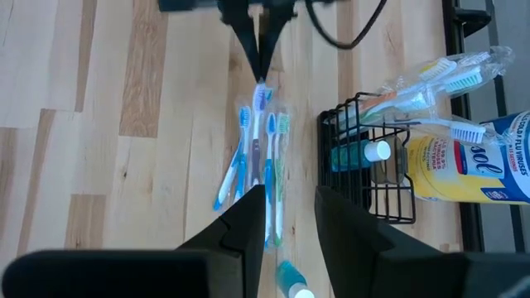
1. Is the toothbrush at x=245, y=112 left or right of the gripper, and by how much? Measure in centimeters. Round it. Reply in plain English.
Relative to the jaws, the side-to-side position of the toothbrush at x=245, y=112 is 4 cm to the left.
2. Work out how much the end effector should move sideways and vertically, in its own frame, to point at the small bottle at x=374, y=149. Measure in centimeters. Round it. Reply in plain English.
In the gripper frame, pointing the fingers straight at the small bottle at x=374, y=149 calls for a shift of 12 cm to the right and 5 cm down.
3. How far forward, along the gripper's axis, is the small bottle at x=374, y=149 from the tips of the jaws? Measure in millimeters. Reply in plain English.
The approach depth from the fingertips to the small bottle at x=374, y=149 is about 197 mm.
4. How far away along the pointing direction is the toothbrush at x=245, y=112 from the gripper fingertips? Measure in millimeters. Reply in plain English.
Along where the gripper points, the separation between its tips and the toothbrush at x=245, y=112 is 257 mm.
